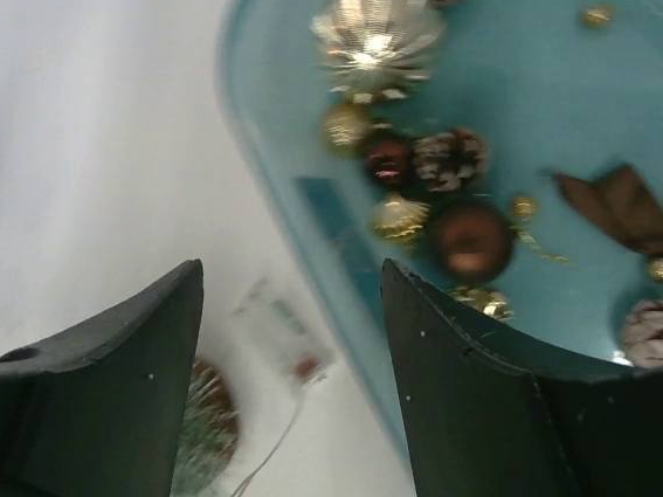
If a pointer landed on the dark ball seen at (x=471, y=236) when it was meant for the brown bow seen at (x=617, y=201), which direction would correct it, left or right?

right

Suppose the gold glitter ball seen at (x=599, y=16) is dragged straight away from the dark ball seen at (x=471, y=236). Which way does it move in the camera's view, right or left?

right

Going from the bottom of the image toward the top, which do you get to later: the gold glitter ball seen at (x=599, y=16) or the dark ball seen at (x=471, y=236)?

the gold glitter ball

